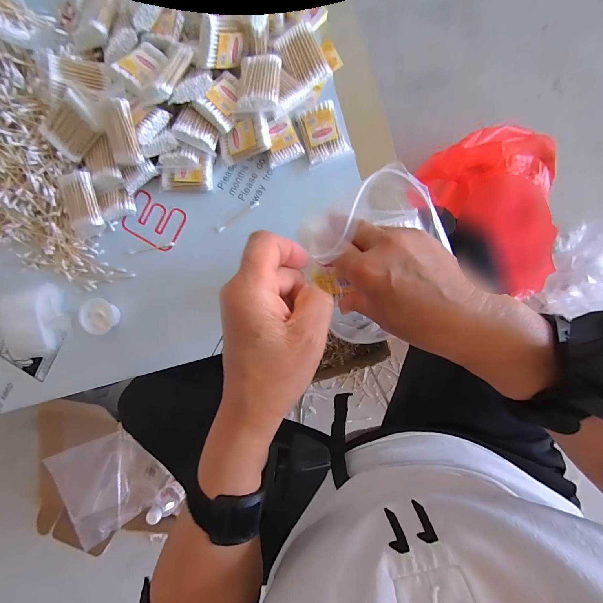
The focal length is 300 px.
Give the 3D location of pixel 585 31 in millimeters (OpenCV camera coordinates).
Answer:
(808, -768, 854)

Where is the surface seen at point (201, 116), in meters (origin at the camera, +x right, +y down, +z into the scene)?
(-0.138, -0.255, 0.415)

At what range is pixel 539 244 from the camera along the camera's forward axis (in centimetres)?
63.9

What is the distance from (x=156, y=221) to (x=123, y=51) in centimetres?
22.6

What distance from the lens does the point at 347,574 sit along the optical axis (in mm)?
159

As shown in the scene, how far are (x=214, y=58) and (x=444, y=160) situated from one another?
442 millimetres

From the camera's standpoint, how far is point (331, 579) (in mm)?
159

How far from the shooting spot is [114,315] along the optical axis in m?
0.462

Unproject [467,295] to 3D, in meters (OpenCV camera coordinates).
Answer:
(0.103, -0.004, 0.187)

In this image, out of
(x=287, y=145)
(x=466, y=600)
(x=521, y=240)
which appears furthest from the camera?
(x=521, y=240)

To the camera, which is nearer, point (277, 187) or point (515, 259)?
point (277, 187)

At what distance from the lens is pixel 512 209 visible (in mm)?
674

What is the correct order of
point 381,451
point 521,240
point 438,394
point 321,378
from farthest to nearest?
point 321,378 → point 521,240 → point 438,394 → point 381,451

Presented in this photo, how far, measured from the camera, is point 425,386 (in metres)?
0.396

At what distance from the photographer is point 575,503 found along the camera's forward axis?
11.89 inches

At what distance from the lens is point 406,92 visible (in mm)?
875

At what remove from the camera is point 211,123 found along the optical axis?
1.377 ft

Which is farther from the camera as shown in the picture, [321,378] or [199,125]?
[321,378]

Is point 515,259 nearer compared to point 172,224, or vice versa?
point 172,224

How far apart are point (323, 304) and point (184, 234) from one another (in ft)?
1.169

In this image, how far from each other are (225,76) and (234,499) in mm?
498

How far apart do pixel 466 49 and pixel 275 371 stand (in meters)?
1.125

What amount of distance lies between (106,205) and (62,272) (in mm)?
130
